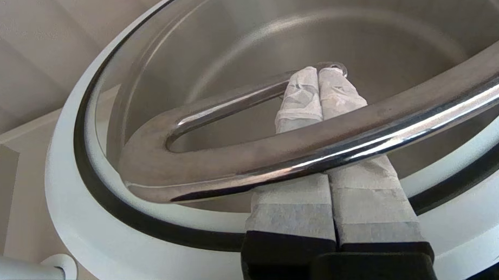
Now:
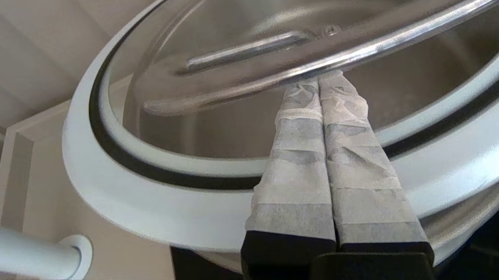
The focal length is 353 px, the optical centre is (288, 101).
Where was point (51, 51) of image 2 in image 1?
[38, 59]
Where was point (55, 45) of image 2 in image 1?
[41, 54]
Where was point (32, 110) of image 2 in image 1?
[18, 120]
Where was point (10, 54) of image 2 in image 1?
out of view
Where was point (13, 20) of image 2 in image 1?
out of view
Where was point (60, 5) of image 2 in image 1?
[46, 12]
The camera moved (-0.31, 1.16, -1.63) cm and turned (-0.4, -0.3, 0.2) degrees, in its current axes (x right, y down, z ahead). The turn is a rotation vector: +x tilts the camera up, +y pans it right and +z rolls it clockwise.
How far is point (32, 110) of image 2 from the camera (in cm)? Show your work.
Same point in image 1: (18, 120)
Lens distortion: small
With the camera's turn undone = (18, 120) rotated by (0.4, 0.3, -0.2) degrees = (21, 118)
Parallax in x = 21 - 32 = -11 px
Pixels from centre = 21 - 288 = -267 px
Depth = (focal length * move right - pixels from centre * move ahead) / parallax = (353 * (-0.31) - (-267) * (-1.63)) / (-11) = (-109.43 - 435.21) / (-11) = -544.64 / (-11) = 49.5 cm
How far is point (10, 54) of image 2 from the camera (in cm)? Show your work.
Same point in image 1: out of view, so can't triangulate
Depth ~ 43.3 cm
